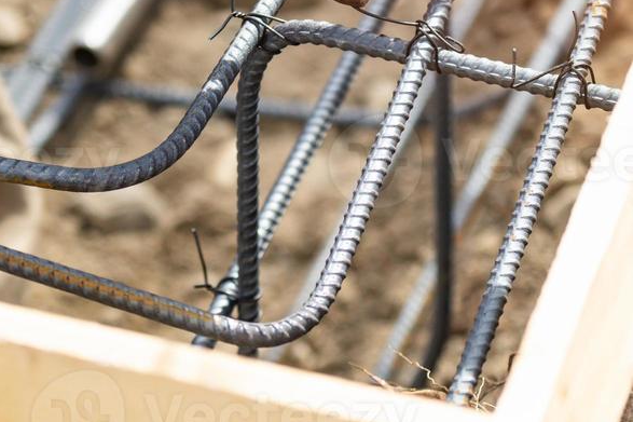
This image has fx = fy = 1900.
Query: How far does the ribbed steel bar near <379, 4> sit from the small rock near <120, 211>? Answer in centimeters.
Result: Roughly 37.7cm.
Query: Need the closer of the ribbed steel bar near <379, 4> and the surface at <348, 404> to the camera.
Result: The surface at <348, 404> is closer to the camera.
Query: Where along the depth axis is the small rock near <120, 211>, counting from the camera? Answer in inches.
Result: It's about 48.5in away.
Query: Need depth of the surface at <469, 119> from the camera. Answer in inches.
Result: The camera is 48.4in from the surface at <469, 119>.
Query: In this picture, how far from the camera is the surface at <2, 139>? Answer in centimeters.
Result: It's roughly 109.1cm from the lens.
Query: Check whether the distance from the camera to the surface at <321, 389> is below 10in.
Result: no
